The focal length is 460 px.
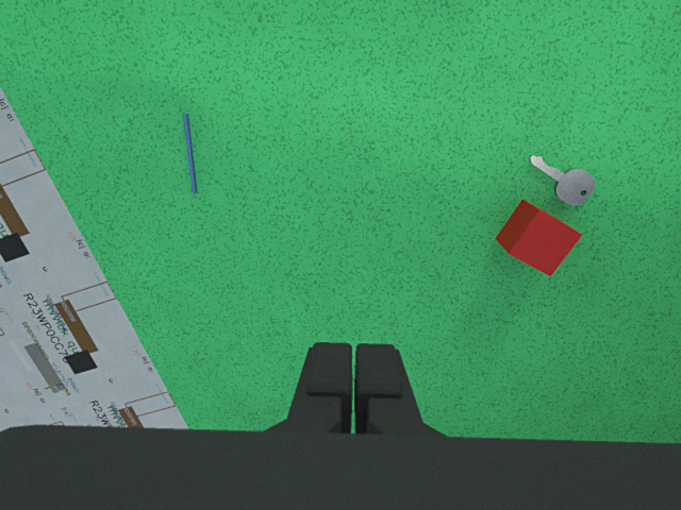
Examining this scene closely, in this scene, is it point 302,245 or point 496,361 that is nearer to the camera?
point 302,245

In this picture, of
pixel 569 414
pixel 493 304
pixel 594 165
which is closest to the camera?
pixel 594 165

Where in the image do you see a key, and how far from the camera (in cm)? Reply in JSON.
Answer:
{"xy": [567, 182], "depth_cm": 30.0}

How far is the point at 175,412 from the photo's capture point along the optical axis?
52.72 inches

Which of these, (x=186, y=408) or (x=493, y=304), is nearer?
(x=493, y=304)

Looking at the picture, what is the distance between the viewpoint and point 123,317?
4.067 feet

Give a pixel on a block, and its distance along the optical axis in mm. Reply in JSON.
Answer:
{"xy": [537, 238], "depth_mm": 284}

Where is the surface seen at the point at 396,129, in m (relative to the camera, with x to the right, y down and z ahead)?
(0.036, -0.082, 0.298)

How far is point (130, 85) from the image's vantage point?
297 mm

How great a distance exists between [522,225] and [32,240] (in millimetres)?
1272

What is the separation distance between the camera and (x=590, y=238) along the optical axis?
1.035 feet

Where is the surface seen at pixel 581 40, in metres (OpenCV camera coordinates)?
(0.145, -0.129, 0.275)

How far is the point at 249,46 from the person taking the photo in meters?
0.286

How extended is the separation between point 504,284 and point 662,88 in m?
0.155

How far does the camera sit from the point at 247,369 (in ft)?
1.201

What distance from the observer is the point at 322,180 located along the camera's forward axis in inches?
12.27

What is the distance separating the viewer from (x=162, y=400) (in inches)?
52.21

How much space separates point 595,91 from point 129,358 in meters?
1.312

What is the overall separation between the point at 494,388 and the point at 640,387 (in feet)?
0.363
